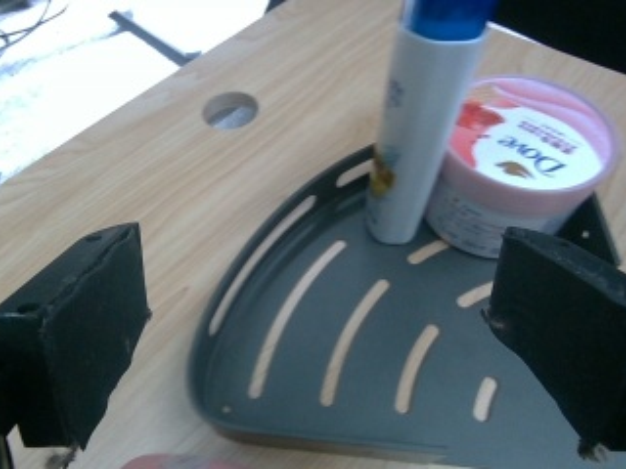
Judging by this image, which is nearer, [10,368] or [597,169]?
[10,368]

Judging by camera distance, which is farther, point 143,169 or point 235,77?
point 235,77

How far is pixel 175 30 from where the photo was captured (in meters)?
1.496

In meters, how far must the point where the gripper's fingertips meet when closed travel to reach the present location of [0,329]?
0.073

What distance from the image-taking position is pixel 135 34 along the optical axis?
149.4 cm

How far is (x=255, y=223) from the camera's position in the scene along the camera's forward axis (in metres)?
0.302

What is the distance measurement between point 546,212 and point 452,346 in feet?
0.298

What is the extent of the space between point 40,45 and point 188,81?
4.874 feet

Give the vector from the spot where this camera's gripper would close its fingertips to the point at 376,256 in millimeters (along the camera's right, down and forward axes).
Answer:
(41, 7, 172)

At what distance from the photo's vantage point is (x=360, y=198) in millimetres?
313

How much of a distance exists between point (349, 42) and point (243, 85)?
0.118m

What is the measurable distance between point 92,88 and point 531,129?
4.674 feet

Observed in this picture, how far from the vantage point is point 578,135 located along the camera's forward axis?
0.247m

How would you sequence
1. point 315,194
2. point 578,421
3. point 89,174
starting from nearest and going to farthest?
point 578,421 → point 315,194 → point 89,174

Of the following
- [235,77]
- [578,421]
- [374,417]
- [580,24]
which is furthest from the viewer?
[580,24]

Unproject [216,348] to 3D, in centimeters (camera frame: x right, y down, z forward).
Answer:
(-5.7, 6.7, 24.6)

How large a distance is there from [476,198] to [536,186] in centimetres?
3.0

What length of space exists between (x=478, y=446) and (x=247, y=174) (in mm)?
232

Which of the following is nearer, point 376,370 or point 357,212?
point 376,370

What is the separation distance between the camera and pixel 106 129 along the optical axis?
360mm

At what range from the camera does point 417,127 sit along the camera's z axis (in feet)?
0.675

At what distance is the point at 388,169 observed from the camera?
237 mm

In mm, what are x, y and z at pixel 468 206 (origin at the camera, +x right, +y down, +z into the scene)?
(90, -16, 254)

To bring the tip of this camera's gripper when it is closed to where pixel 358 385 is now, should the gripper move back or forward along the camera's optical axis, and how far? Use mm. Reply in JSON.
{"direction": "forward", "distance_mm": 126}

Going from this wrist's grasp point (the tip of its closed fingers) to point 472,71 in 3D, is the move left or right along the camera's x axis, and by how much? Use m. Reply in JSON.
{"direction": "right", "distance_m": 0.066}

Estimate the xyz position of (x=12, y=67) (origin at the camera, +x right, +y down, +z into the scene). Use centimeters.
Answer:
(-104.8, -58.5, 139.5)

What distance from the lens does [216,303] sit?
0.749ft
